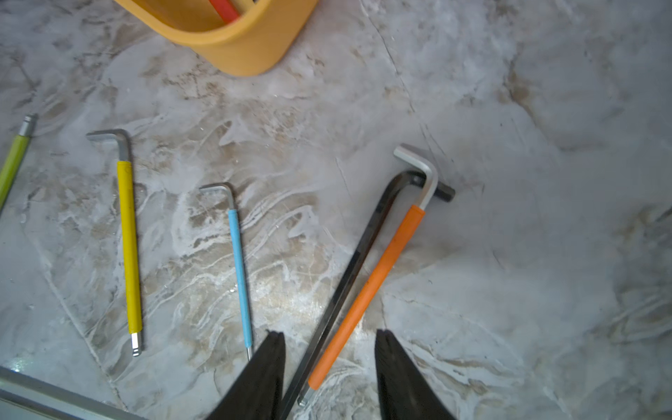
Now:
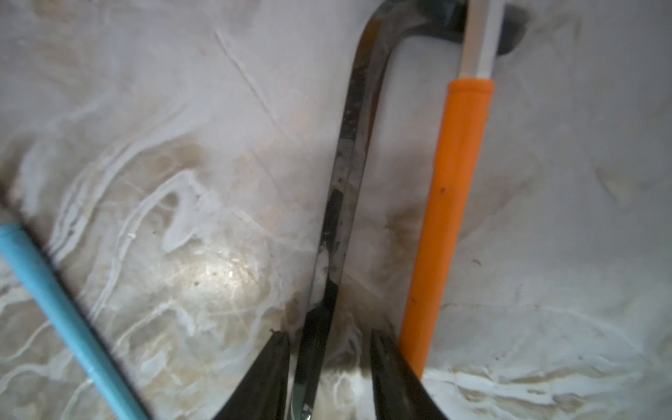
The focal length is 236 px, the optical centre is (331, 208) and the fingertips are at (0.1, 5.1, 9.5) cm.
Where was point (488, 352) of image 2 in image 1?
[432, 337]
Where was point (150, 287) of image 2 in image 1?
[276, 251]
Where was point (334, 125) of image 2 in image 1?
[375, 203]
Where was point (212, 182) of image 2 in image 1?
[317, 212]
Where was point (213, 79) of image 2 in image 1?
[330, 174]
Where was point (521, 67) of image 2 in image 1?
[458, 197]
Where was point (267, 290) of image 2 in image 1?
[326, 268]
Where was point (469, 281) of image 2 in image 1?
[425, 291]
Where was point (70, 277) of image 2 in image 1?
[245, 237]
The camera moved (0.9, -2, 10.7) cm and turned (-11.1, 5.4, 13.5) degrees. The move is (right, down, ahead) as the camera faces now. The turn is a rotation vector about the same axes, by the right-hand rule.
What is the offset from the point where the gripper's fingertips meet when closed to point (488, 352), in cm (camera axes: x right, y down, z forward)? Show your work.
Match in image 1: (432, 337)
Lens distortion: small
Corrected for the turn = (432, 337) rotated by (11.1, -5.4, -13.5) degrees = (420, 258)
Disparity in y = 258 − 352 = -94 px
Pixels from centre = 258 − 208 = 50 px
Depth = (focal length × move down − pixels from centre × move ahead) / disparity = (236 × (-2) − 50 × 10.7) / (-94) = (-472 − 535) / (-94) = -1007 / (-94) = 10.7 cm
Right of the camera ≈ 7.1 cm
Down from the camera ≈ 6.1 cm
From the fingertips = (right, down, depth) − fingertips = (7.1, 6.1, 10.7) − (0.1, 5.1, 9.5) = (7.0, 1.0, 1.2) cm
Would closing now pinch that exact spot? no
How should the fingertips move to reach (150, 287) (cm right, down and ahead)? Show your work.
Match in image 1: (276, 251)
Lens distortion: small
Corrected for the turn = (276, 251) rotated by (11.1, -5.4, -13.5) degrees = (260, 220)
Disparity in x = 260 − 150 = 110 px
Pixels from centre = 260 − 331 = -71 px
Depth = (focal length × move right − pixels from centre × move ahead) / disparity = (236 × 0.9 − (-71) × 10.7) / 110 = (212.4 − (-759.7)) / 110 = 972.1 / 110 = 8.8 cm
Right of the camera ≈ -6.8 cm
Down from the camera ≈ 2.8 cm
From the fingertips = (right, down, depth) − fingertips = (-6.8, 2.8, 8.8) − (0.1, 5.1, 9.5) = (-6.9, -2.3, -0.7) cm
Would closing now pinch that exact spot? no
